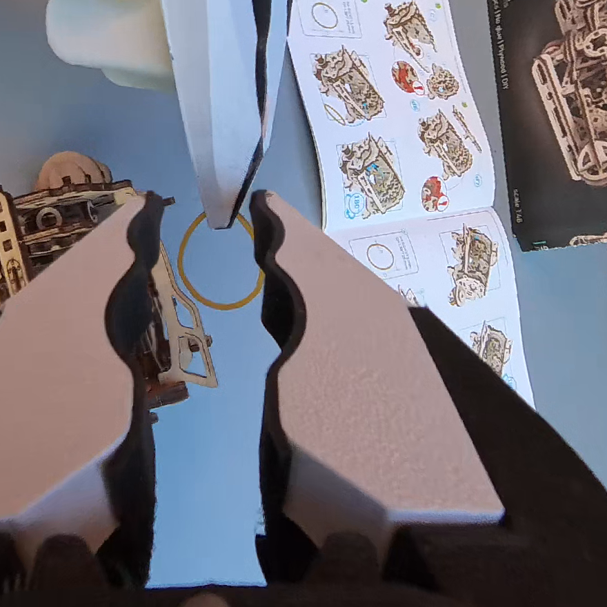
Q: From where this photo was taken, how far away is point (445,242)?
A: approx. 36 centimeters
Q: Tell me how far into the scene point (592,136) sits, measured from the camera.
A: approx. 35 centimeters
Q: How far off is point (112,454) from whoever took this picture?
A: approx. 7 centimeters
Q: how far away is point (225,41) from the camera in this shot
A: approx. 12 centimeters
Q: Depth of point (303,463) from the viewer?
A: approx. 7 centimeters
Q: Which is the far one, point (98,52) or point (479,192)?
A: point (479,192)
